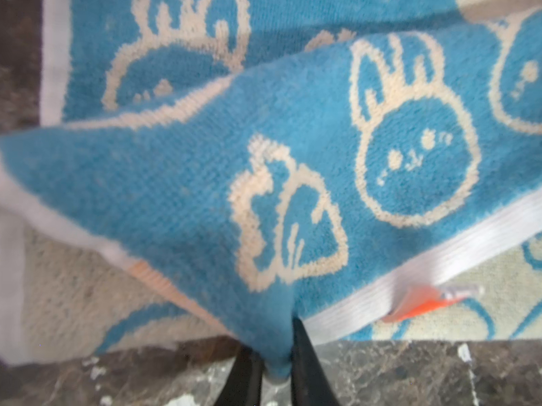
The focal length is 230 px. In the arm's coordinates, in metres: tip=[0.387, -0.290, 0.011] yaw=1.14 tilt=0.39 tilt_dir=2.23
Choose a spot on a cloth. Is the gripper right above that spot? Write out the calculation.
Cloth: pixel (293, 202)
Where the gripper would land: (272, 334)
Offset right in the picture ≈ 0.006 m
Offset up in the picture ≈ 0.052 m
Picture right, in the arm's axes = (cos(yaw), sin(yaw)) = (cos(1.14), sin(1.14)) = (0.418, 0.909)
Picture up, in the arm's axes = (-sin(yaw), cos(yaw)) = (-0.909, 0.418)
Move = offset right × picture right + offset up × picture up = 0.006 × (0.418, 0.909) + 0.052 × (-0.909, 0.418) = (-0.045, 0.027) m
New position = tip + move = (0.387, -0.290) + (-0.045, 0.027) = (0.342, -0.263) m
Length of the move = √((-0.045)² + 0.027²) = 0.052 m
Lined up (within 0.02 m)? 0.052 ≥ 0.02, so no
